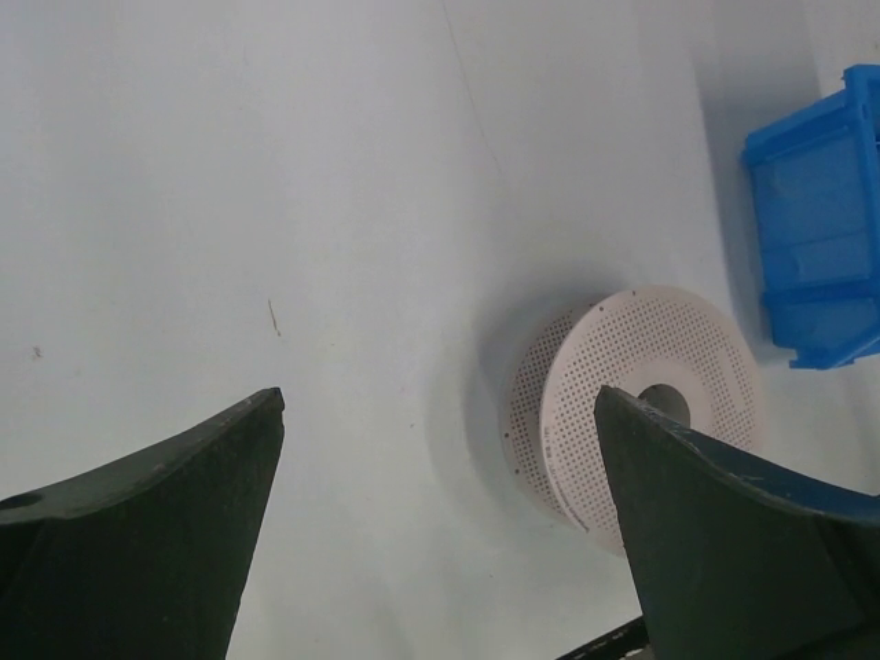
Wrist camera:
The forward offset of the white perforated plastic spool @ (646, 337) from the gripper's fingertips along the tool axis is 6.5 inches.
In this image, the white perforated plastic spool @ (646, 337) sits on the gripper's right.
